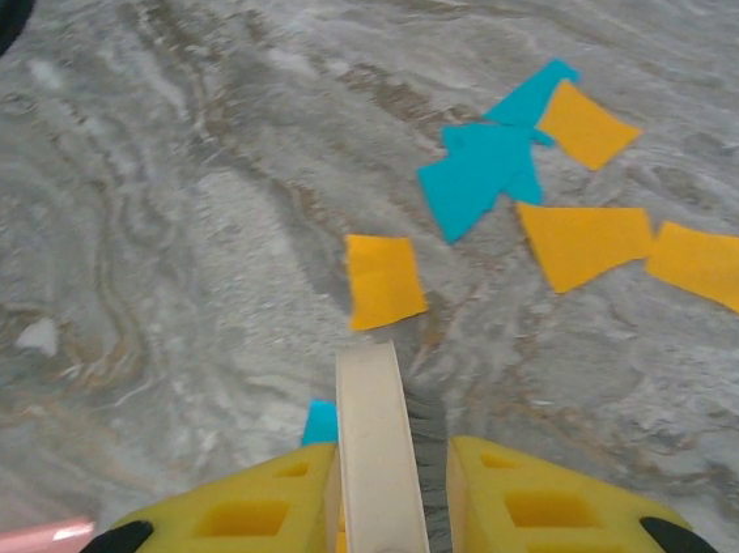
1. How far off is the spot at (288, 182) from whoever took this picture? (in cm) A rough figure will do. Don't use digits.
thirty centimetres
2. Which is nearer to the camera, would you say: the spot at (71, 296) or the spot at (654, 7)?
the spot at (71, 296)
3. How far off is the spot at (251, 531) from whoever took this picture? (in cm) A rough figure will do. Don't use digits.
seven centimetres
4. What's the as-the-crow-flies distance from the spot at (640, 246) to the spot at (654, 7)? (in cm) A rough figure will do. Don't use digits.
twenty centimetres
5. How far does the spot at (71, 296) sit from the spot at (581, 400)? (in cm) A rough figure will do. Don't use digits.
twenty-seven centimetres
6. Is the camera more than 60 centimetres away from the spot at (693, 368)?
no
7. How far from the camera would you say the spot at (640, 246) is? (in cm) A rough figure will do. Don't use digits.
twenty-eight centimetres
